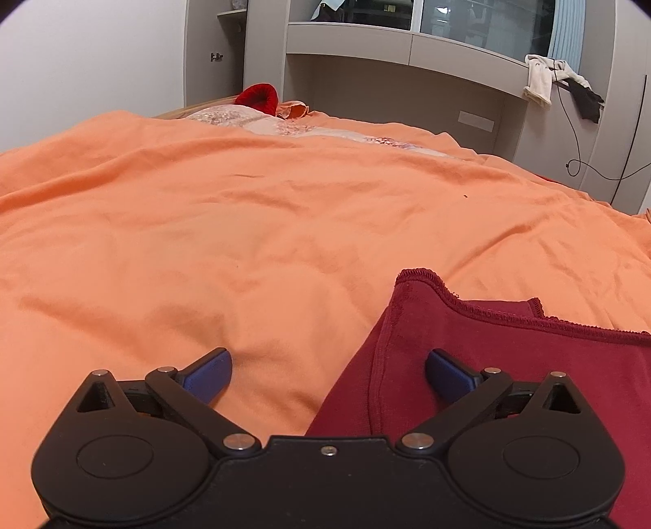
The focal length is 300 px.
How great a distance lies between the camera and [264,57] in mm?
1406

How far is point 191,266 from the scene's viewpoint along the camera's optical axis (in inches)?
7.79

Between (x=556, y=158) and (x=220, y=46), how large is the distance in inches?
85.30

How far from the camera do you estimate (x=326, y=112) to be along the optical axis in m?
1.996

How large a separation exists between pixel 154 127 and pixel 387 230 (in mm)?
446

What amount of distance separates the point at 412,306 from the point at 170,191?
0.939ft

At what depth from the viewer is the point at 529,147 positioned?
128.5 cm

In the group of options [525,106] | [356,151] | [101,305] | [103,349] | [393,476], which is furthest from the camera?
[525,106]

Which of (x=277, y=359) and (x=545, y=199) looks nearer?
(x=277, y=359)

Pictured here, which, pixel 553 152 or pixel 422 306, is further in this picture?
pixel 553 152

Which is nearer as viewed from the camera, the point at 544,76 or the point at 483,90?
the point at 544,76

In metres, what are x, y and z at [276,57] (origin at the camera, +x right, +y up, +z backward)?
(-0.312, 1.282, -1.397)

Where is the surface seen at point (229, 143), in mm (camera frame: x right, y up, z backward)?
(-145, 194, -389)

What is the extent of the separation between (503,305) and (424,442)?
17.6 cm

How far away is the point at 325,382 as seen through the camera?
139 mm

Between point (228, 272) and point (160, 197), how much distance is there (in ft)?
0.546

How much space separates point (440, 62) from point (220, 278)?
163.7 cm

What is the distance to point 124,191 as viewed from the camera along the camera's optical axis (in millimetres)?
287

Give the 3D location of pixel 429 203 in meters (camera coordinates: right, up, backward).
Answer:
(0.115, 0.089, -0.335)

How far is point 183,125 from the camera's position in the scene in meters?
0.452

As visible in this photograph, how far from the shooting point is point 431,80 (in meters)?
1.662

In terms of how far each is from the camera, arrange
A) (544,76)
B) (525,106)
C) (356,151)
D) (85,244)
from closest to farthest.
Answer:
(85,244)
(356,151)
(544,76)
(525,106)

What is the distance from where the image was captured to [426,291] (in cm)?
16.6
